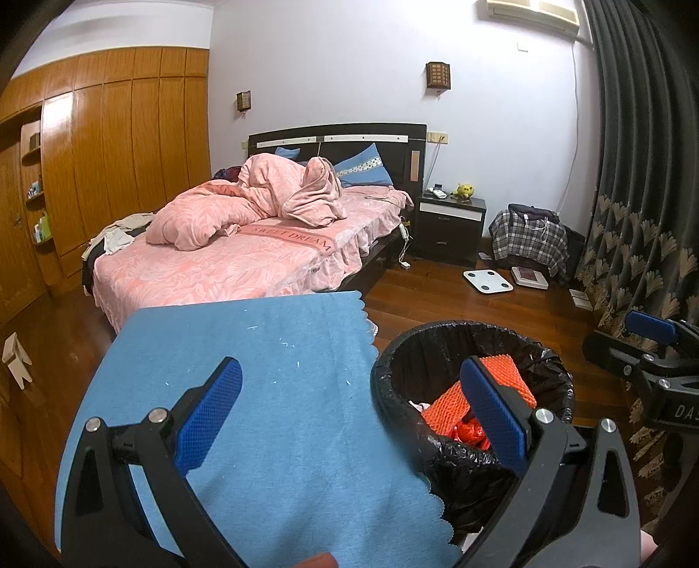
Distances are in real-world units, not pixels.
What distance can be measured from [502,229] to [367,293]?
112.7 centimetres

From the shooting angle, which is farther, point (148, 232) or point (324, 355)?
point (148, 232)

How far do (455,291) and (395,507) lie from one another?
60.02 inches

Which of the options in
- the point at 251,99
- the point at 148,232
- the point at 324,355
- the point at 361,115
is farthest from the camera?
the point at 251,99

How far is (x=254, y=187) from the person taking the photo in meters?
1.34

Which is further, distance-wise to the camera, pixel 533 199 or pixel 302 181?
pixel 533 199

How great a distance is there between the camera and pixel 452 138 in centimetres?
181.8

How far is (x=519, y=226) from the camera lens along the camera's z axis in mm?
1645

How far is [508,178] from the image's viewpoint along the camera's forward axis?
1751mm

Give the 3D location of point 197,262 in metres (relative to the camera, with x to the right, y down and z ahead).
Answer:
(-0.581, -0.092, 0.892)

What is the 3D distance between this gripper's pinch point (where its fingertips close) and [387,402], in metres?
0.24

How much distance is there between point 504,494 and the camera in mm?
213

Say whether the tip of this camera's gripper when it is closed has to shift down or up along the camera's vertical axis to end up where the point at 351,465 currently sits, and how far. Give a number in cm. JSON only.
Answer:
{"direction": "down", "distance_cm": 18.0}

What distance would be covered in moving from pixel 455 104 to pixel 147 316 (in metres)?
2.35

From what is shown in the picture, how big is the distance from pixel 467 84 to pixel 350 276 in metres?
1.86

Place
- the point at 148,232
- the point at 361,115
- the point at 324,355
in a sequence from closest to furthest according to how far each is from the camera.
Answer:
the point at 324,355, the point at 148,232, the point at 361,115

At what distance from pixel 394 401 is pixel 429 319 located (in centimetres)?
109.3

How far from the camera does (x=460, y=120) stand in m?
1.72

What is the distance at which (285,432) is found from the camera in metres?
0.31

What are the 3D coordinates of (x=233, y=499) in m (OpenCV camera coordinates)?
(-0.139, 0.248, 0.217)

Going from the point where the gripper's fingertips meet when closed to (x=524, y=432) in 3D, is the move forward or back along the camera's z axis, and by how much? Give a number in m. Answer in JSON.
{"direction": "back", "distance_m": 0.071}

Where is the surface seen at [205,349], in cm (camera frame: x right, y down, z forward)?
(-27.7, 11.7, 44.6)

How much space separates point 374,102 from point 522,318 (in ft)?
6.71

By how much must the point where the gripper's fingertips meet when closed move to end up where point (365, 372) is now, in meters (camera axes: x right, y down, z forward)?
(0.021, 0.100, 0.281)

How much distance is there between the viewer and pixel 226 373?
0.10 m

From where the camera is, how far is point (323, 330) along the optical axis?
504mm

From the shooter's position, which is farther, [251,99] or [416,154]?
[251,99]
